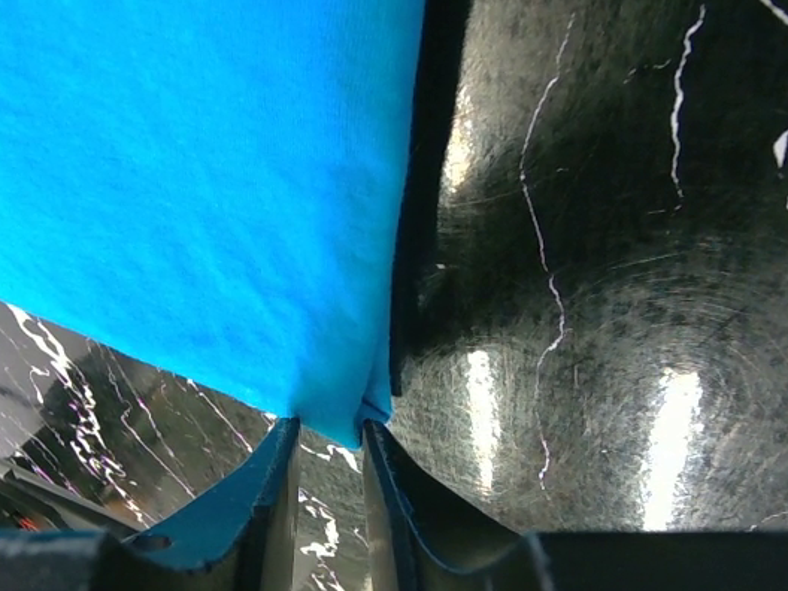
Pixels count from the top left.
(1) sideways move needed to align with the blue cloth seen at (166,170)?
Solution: left 1.4 inches
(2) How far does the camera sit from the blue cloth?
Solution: 5.2 inches
